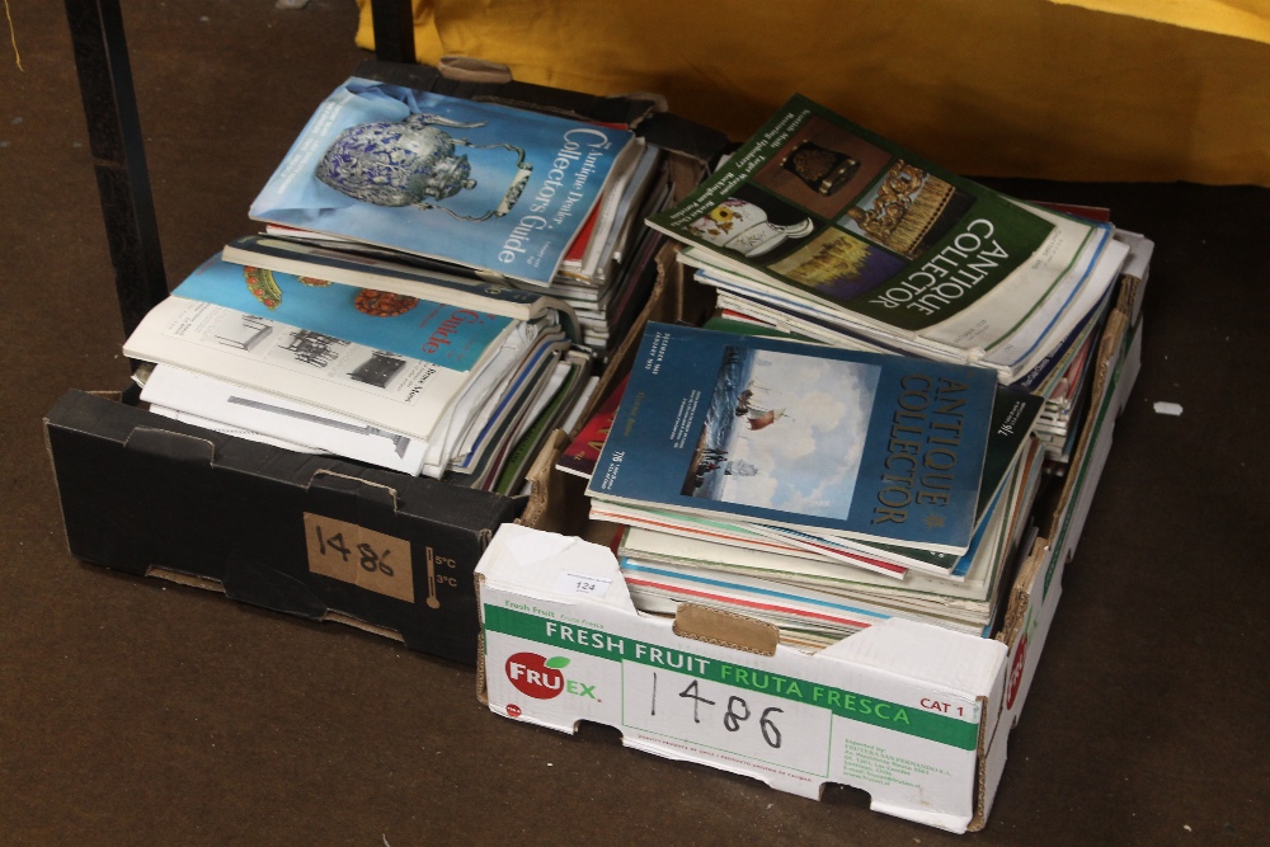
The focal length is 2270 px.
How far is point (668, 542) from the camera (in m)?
1.662
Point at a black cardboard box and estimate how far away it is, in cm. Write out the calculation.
Position in the image: (329, 498)
Edges: (141, 574), (725, 142)
Span in the image = sqrt((725 - 141)^2 + (574 - 142)^2) = 726 px
Actual span: about 56.0 cm
Distance = focal length * actual span / span in the image = 2270 * 56.0 / 726 = 175.1 cm
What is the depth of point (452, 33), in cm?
241.5
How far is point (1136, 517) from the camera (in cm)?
191.3
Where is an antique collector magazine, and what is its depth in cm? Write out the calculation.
Position in the image: (889, 244)
Edges: (695, 191), (1095, 301)
Span in the image = sqrt((1095 - 695)^2 + (301 - 191)^2) = 415 px
Actual span: about 33.3 cm
Distance = focal length * actual span / span in the image = 2270 * 33.3 / 415 = 182.1 cm
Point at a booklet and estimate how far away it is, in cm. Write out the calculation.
Position in the image: (314, 365)
Edges: (135, 334), (512, 365)
Span in the image = sqrt((512 - 135)^2 + (365 - 334)^2) = 378 px
Actual span: about 29.3 cm
Distance = focal length * actual span / span in the image = 2270 * 29.3 / 378 = 176.0 cm
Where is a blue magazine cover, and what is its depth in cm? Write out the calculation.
Position in the image: (800, 438)
Edges: (614, 419), (983, 457)
Span in the image = sqrt((983 - 614)^2 + (457 - 419)^2) = 371 px
Actual span: about 27.6 cm
Distance = focal length * actual span / span in the image = 2270 * 27.6 / 371 = 168.9 cm
